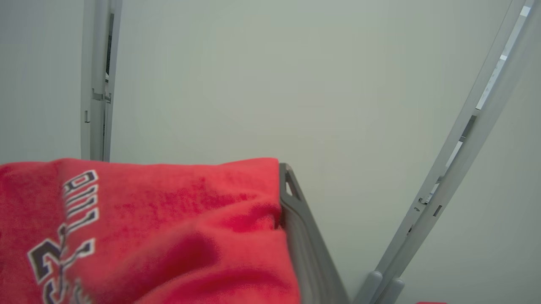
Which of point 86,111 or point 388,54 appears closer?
point 388,54

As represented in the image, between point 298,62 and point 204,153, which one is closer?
point 298,62

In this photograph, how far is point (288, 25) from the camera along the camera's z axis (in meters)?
0.499

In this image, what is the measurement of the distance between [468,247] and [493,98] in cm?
40.1

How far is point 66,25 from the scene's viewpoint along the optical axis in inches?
17.09

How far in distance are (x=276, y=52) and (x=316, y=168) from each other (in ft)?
1.067

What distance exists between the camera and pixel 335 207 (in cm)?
59.8

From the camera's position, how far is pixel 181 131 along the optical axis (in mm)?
635

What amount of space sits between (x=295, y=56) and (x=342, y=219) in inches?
18.43

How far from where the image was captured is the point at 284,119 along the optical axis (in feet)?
1.862

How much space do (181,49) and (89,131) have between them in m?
0.354

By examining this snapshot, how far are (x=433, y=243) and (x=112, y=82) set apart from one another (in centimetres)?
106.4

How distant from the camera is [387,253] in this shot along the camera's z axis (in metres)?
0.599

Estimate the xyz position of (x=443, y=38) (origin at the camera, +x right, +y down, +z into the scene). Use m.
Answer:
(0.395, -0.258, 0.452)

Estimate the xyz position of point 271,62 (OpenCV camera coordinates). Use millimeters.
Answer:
(4, -229, 532)

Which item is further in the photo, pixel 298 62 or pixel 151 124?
pixel 151 124

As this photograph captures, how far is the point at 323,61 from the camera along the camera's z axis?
1.673ft

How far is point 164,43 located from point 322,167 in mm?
561

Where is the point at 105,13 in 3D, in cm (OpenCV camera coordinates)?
(-42.3, -35.6, 50.6)

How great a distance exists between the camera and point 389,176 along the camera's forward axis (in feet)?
1.809

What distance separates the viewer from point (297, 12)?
487 millimetres
